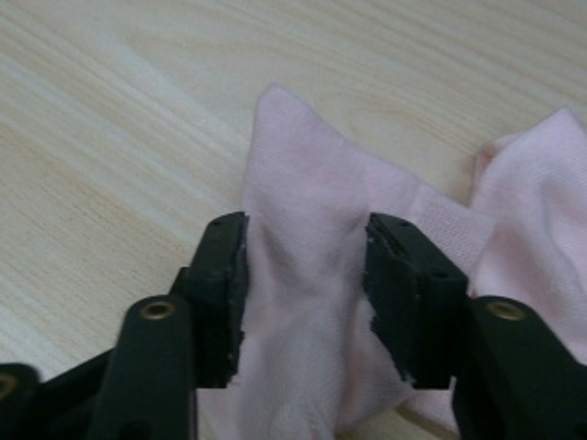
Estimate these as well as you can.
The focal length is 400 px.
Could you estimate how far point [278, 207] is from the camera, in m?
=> Approx. 0.100m
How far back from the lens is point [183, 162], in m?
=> Approx. 0.132m
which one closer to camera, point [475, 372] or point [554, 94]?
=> Point [475, 372]
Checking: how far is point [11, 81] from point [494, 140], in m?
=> Approx. 0.172m
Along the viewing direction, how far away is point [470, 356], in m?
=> Approx. 0.067m
